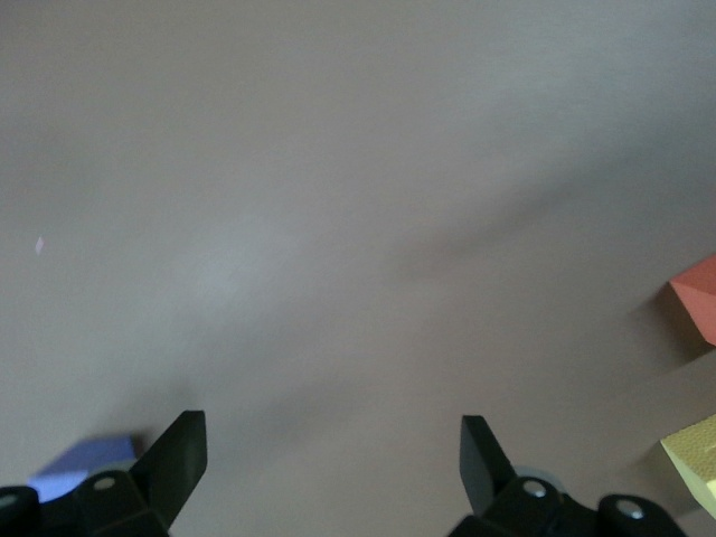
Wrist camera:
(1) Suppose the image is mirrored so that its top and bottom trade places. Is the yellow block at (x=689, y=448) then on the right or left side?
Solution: right
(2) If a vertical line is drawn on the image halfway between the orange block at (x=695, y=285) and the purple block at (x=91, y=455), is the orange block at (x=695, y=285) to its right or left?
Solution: right
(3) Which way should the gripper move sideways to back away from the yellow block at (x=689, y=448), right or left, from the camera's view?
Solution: left
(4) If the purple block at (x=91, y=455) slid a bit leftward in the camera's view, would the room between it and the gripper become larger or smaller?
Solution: larger
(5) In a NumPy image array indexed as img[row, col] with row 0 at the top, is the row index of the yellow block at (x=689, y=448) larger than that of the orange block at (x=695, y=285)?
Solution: yes
